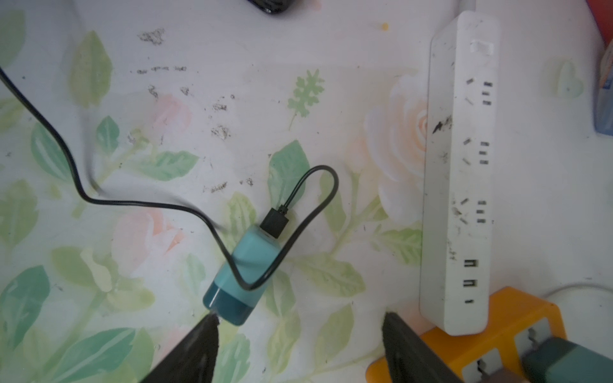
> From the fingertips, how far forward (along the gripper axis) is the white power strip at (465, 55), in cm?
about 12.5 cm
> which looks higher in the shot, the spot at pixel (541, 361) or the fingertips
the fingertips
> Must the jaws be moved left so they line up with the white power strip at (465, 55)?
no
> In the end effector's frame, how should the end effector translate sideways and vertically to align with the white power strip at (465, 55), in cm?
right by 12.0 cm, up by 10.7 cm
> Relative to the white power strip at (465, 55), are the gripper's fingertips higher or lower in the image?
lower
